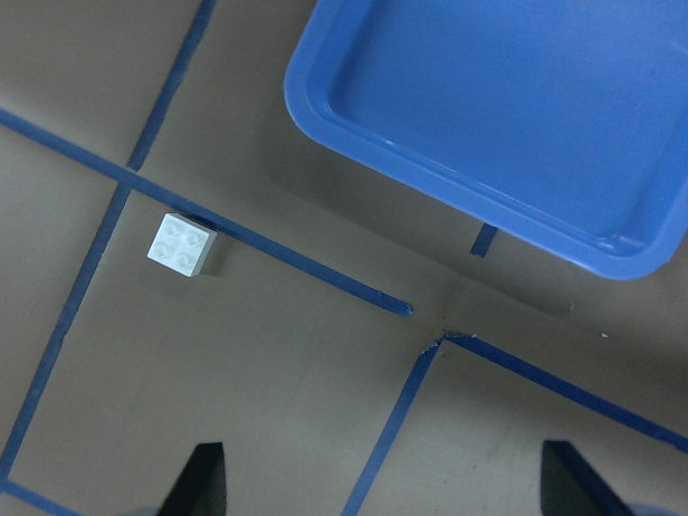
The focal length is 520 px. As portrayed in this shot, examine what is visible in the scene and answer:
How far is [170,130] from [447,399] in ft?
0.807

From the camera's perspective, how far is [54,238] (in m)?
0.331

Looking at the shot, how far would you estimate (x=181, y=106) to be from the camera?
32.5 centimetres

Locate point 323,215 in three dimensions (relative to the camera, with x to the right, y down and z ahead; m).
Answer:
(-0.013, -0.027, 0.326)

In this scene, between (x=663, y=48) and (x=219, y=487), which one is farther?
(x=663, y=48)

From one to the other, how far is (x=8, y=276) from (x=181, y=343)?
11.9cm

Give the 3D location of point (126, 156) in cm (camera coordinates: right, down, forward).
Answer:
(-13.7, -6.4, 32.7)

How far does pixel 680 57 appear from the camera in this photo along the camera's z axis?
317mm

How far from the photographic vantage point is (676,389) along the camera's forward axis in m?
0.332

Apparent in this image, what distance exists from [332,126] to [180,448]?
227 millimetres

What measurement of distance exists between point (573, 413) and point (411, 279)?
5.40 inches

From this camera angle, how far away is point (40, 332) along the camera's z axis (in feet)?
1.097

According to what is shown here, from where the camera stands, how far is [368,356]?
0.332 m

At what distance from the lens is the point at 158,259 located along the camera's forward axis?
319mm

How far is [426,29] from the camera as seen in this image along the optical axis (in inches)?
12.44

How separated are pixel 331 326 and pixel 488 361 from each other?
0.104 metres

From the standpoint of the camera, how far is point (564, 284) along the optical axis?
0.327m

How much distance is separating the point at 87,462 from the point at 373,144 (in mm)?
275

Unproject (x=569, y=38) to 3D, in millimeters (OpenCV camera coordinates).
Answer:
(138, -135, 316)

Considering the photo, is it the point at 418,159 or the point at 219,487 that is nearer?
the point at 219,487
